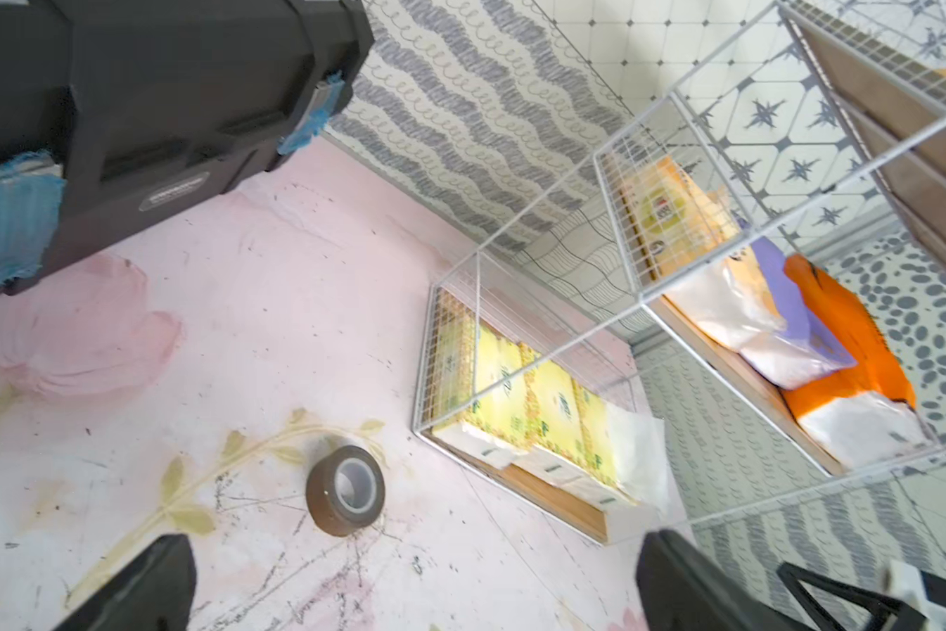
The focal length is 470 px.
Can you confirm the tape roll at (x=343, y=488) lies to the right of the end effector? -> No
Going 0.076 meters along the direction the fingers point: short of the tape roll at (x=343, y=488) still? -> Yes
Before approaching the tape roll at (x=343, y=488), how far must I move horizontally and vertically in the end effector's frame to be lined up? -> Left 0.055 meters, then down 0.194 meters
